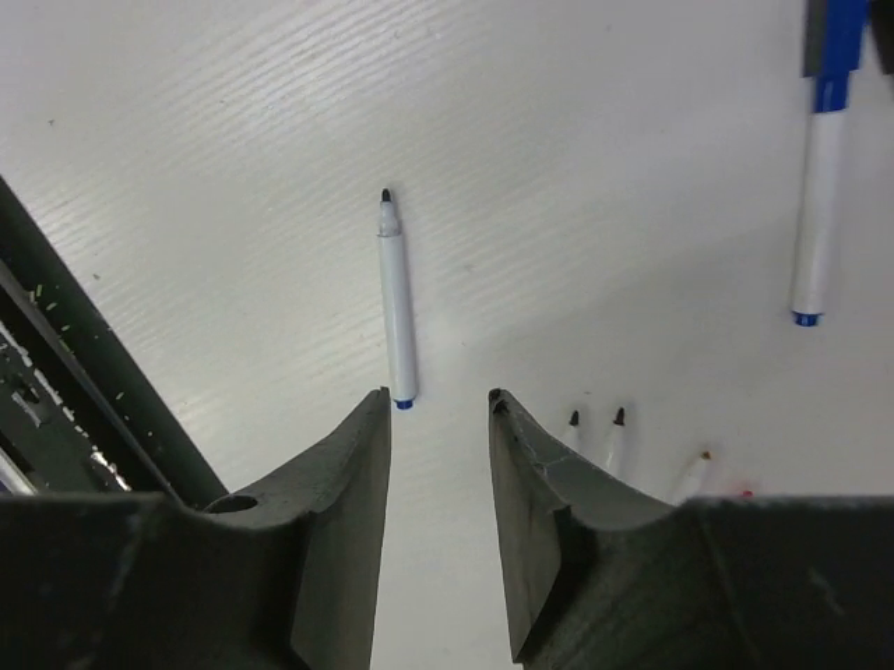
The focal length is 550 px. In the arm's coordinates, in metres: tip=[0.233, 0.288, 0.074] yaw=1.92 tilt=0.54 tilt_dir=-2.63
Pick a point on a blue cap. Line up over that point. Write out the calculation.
Blue cap: pixel (805, 320)
Where the gripper would land: (457, 319)
Error right in the image ≈ 0.125 m
Error up in the image ≈ 0.007 m
Image right, in the arm's axes = (cos(yaw), sin(yaw)) = (cos(1.92), sin(1.92)) = (-0.342, 0.940)
Image up, in the arm's axes = (-sin(yaw), cos(yaw)) = (-0.940, -0.342)
Move = error right · image right + error up · image up = 0.125 · (-0.342, 0.940) + 0.007 · (-0.940, -0.342) = (-0.049, 0.115) m
New position = tip + move = (0.233, 0.288) + (-0.049, 0.115) = (0.184, 0.403) m
Distance to move = √((-0.049)² + 0.115²) = 0.125 m
Lined up to begin with (within 0.02 m)? 0.125 ≥ 0.02, so no
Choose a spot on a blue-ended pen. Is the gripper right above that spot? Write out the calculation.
Blue-ended pen: pixel (830, 77)
Where the gripper would land: (457, 319)
Error right in the image ≈ 0.113 m
Error up in the image ≈ 0.085 m
Image right, in the arm's axes = (cos(yaw), sin(yaw)) = (cos(1.92), sin(1.92)) = (-0.342, 0.940)
Image up, in the arm's axes = (-sin(yaw), cos(yaw)) = (-0.940, -0.342)
Move = error right · image right + error up · image up = 0.113 · (-0.342, 0.940) + 0.085 · (-0.940, -0.342) = (-0.119, 0.077) m
New position = tip + move = (0.233, 0.288) + (-0.119, 0.077) = (0.114, 0.365) m
Distance to move = √((-0.119)² + 0.077²) = 0.142 m
Lined up (within 0.02 m)? 0.142 ≥ 0.02, so no
